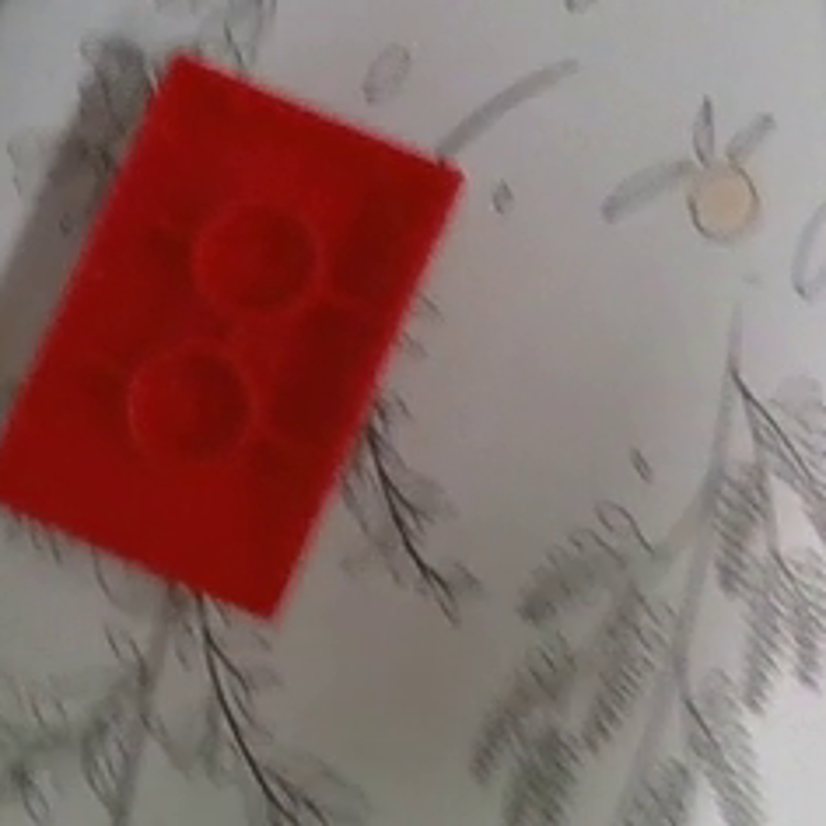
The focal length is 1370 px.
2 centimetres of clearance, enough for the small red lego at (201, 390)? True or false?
False
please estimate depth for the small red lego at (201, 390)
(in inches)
Approximately 5.3 inches.
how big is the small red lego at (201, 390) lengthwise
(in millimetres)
47 millimetres end to end.
